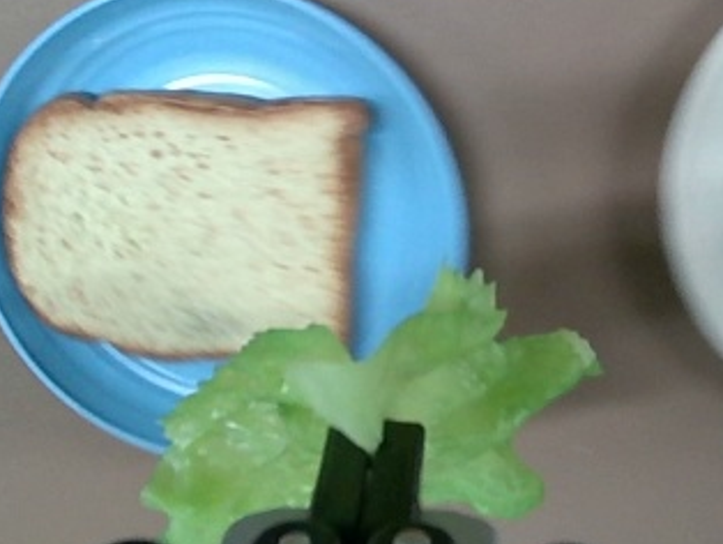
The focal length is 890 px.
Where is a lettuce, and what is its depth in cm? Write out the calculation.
Location: (245, 439)
Edges: (167, 430), (579, 382)
Size in pixels = sqrt((579 - 167)^2 + (430 - 382)^2) = 415 px
True size: about 8.5 cm
Depth = focal length * true size / size in pixels = 890 * 8.5 / 415 = 18.2 cm
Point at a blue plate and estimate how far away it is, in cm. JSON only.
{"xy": [185, 33], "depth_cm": 35.3}
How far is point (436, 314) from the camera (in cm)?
18.7
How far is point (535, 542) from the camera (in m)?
0.397
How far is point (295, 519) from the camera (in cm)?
12.5
